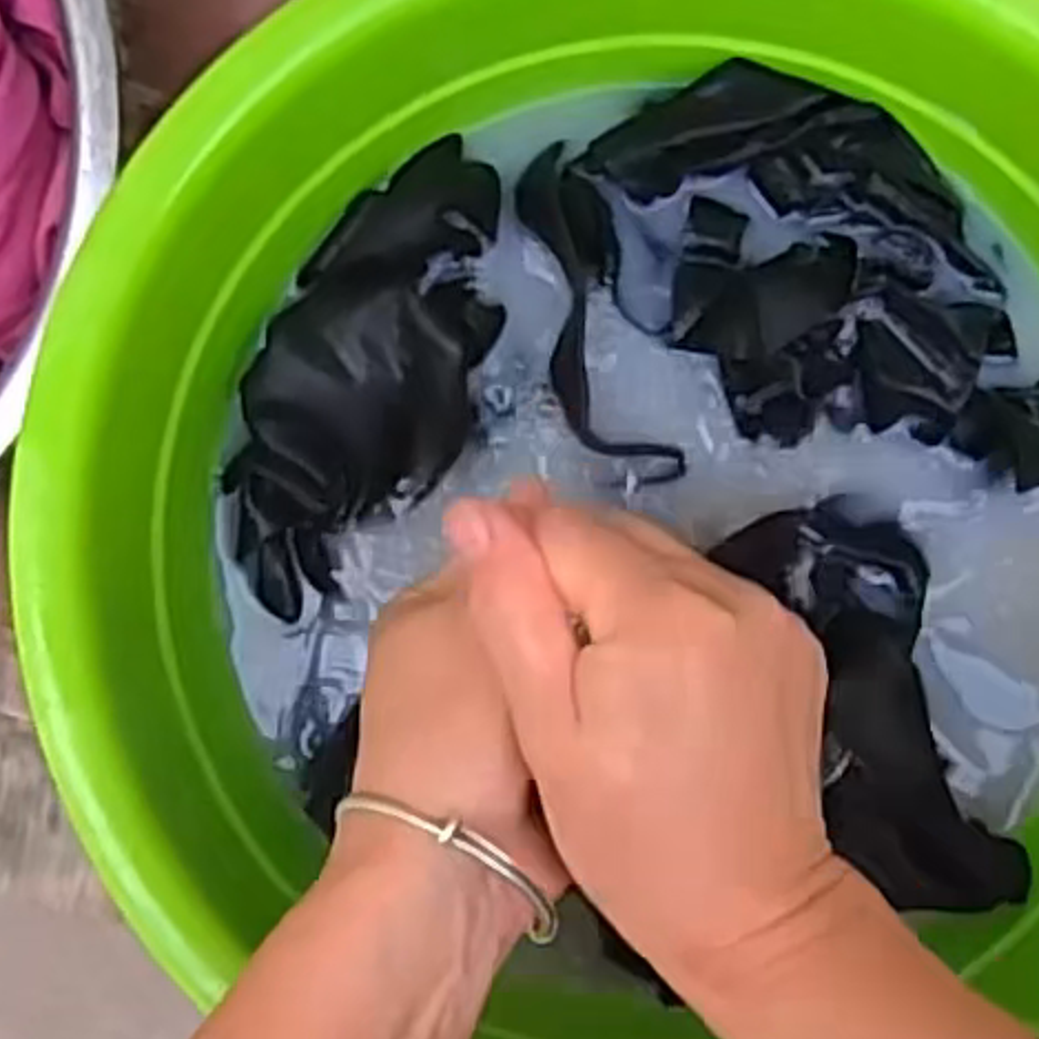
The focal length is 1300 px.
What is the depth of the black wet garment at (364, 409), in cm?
48.2
